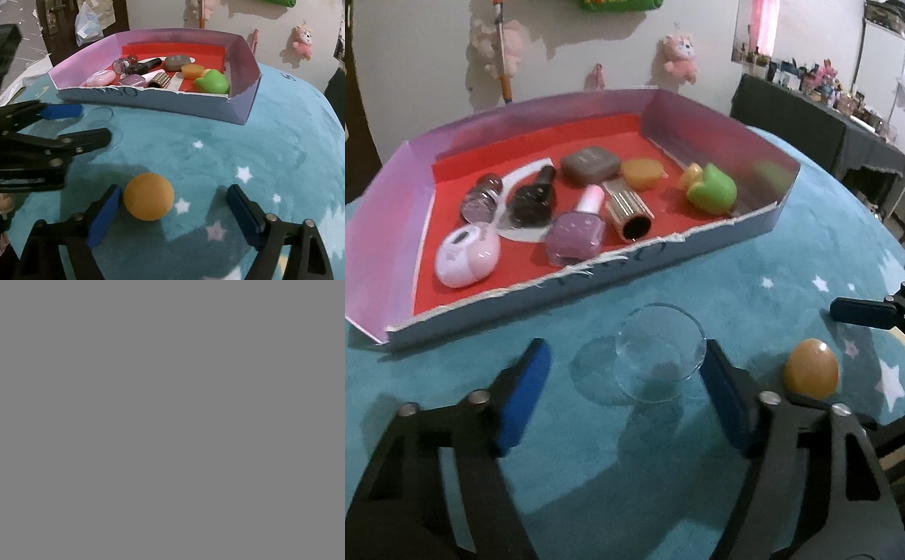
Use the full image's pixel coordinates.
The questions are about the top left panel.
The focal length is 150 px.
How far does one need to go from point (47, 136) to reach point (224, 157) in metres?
0.24

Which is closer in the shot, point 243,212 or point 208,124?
point 243,212

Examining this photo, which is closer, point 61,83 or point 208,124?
point 208,124

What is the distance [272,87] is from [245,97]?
0.516 feet

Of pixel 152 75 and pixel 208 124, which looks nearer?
pixel 208 124

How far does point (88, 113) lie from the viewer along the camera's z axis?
0.651ft

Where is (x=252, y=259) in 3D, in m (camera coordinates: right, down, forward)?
(0.061, 0.091, 0.077)

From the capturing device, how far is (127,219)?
10.7cm

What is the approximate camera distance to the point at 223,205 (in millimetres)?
111

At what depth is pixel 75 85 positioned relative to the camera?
9.76 inches

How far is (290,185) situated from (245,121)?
8.9 centimetres

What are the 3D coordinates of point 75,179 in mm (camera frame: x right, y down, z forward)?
(-102, 41, 131)

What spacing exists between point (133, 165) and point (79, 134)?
59 millimetres

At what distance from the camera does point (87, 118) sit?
191 mm

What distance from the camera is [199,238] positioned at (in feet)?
0.31

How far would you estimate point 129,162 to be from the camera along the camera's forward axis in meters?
0.14

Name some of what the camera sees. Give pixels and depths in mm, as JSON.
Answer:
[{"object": "orange ball", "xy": [149, 196], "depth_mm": 101}, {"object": "star-patterned teal cloth", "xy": [272, 147], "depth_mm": 143}, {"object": "box", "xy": [149, 102], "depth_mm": 175}]

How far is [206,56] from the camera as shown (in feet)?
0.95
